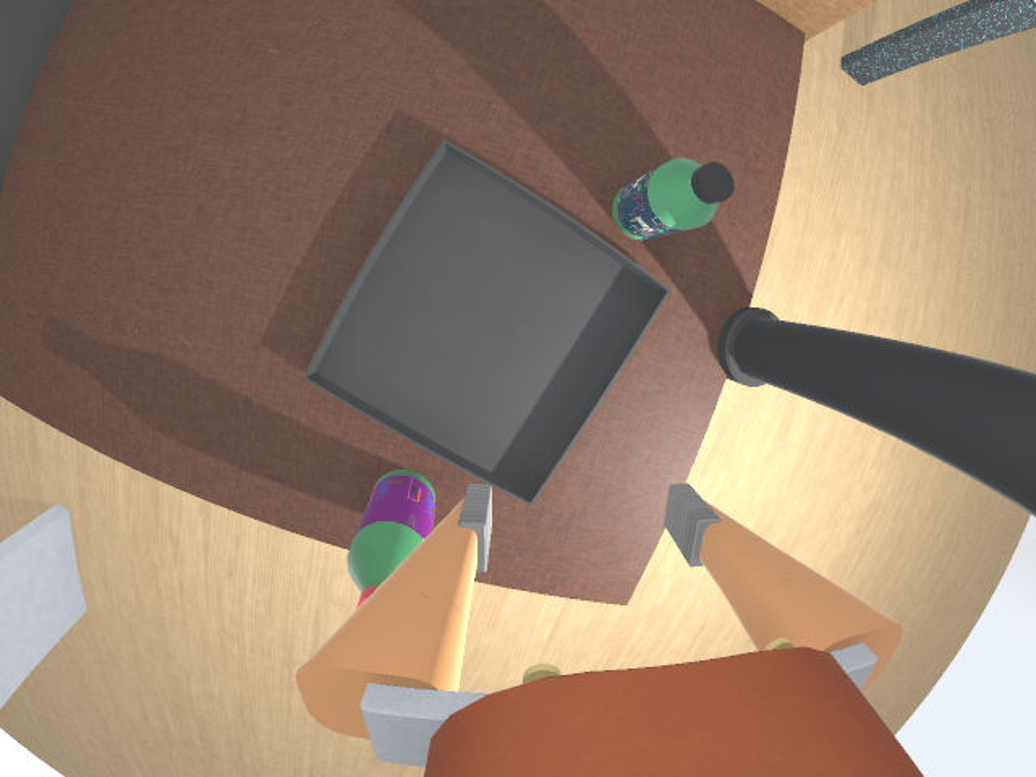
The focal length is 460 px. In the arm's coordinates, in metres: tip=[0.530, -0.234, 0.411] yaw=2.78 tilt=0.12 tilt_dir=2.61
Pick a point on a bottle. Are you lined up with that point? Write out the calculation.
Bottle: at (390, 528)
Spot straight below the gripper: (499, 358)
Error right in the image ≈ -0.096 m
Error up in the image ≈ -0.116 m
Image right, in the arm's axes = (cos(yaw), sin(yaw)) = (cos(2.78), sin(2.78)) = (-0.935, 0.354)
Image up, in the arm's axes = (-sin(yaw), cos(yaw)) = (-0.354, -0.935)
Move = error right × image right + error up × image up = -0.096 × (-0.935, 0.354) + (-0.116) × (-0.354, -0.935) = (0.131, 0.074) m
New position = tip + move = (0.530, -0.234) + (0.131, 0.074) = (0.661, -0.160) m
Length of the move = √(0.131² + 0.074²) = 0.150 m
Lined up (within 0.02 m)? 0.150 ≥ 0.02, so no
